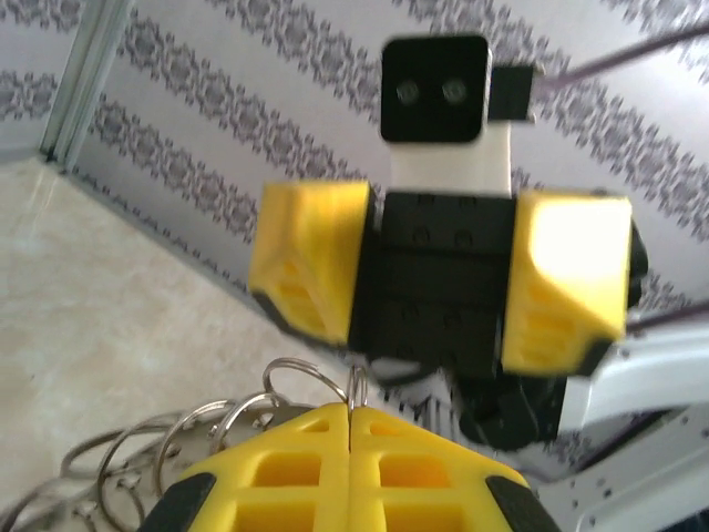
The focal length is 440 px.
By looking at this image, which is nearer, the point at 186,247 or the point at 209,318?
the point at 209,318

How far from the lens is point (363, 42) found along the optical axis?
1.865 feet

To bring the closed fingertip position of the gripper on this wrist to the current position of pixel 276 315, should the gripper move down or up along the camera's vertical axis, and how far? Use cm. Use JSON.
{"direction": "up", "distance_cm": 2.0}

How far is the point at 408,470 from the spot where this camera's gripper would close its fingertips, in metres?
0.023

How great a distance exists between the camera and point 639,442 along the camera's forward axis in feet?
1.245

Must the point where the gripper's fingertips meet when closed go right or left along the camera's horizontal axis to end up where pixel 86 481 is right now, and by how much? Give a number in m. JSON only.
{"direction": "left", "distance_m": 0.209}

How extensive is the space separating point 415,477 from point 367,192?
0.339 feet

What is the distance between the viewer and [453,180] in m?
0.180

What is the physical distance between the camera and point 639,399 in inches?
10.73

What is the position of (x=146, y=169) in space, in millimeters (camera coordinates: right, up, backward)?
(-319, 160, -689)

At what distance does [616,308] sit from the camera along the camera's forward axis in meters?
0.096

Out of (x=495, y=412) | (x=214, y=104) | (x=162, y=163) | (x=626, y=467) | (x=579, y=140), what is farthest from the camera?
(x=162, y=163)

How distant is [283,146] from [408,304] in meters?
0.522

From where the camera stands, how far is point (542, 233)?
0.287 feet

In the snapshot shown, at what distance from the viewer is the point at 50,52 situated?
1.907 ft

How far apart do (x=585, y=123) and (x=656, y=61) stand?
3.84 inches

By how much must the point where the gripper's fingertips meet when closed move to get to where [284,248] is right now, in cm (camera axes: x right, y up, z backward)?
(-1.6, 3.9, -1.1)

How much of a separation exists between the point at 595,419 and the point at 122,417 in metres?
0.391

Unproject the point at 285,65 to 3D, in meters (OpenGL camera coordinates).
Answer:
(-0.085, 0.280, -0.597)

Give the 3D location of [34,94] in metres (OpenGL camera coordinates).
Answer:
(-0.436, 0.244, -0.602)

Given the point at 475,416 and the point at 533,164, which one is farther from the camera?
the point at 533,164

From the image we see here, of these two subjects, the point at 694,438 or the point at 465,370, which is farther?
the point at 694,438

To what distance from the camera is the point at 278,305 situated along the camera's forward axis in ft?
0.435

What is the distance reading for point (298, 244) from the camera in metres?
0.103

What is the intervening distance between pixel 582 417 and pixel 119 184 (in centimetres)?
71.8

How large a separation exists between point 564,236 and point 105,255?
0.580m

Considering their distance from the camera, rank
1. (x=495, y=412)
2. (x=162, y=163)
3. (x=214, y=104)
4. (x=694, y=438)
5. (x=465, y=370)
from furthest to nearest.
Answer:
(x=162, y=163), (x=214, y=104), (x=694, y=438), (x=495, y=412), (x=465, y=370)
